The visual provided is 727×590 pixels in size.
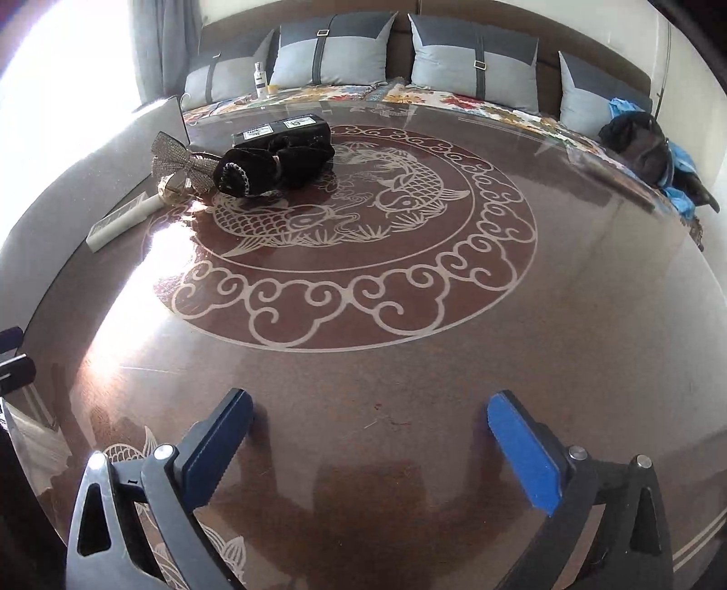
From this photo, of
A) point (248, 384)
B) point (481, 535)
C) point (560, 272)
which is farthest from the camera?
point (560, 272)

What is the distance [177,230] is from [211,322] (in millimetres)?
121

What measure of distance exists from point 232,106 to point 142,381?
3.957 ft

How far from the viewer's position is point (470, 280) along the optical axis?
0.511ft

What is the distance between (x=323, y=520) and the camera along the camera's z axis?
0.282 ft

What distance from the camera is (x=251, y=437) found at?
10.5 cm

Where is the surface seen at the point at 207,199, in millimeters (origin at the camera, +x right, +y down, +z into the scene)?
(-153, -108, 219)

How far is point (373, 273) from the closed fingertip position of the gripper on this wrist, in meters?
0.07

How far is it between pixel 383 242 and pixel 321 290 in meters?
0.05

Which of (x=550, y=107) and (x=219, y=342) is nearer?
(x=219, y=342)

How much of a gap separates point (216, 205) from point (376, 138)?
0.663ft

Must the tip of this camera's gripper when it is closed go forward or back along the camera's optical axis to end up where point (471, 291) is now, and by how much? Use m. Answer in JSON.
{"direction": "forward", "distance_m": 0.022}

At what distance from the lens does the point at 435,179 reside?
0.745 ft

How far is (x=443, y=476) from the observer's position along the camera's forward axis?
0.10 meters

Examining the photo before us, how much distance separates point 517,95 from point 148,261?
131.2 centimetres

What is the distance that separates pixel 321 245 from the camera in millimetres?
173

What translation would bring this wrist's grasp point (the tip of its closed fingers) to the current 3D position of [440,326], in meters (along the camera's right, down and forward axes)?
(0.036, -0.029, 0.009)

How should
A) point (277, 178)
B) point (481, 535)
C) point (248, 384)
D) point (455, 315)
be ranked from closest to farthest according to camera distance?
point (481, 535) < point (248, 384) < point (455, 315) < point (277, 178)

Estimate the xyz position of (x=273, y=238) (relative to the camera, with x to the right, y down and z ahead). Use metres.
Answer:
(-0.064, -0.050, 0.179)

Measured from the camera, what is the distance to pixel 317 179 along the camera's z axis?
225 millimetres

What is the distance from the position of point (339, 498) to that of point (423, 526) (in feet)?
0.12

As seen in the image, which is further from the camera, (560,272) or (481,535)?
(560,272)

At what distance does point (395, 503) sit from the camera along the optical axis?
0.09 meters

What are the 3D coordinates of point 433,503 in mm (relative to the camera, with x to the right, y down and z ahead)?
(26, 76, 90)

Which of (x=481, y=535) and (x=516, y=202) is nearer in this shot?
(x=481, y=535)

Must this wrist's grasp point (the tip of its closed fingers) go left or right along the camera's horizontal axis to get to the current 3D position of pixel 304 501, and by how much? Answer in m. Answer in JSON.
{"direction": "left", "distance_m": 0.026}

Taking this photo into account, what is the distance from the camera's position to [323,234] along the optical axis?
18.0 cm
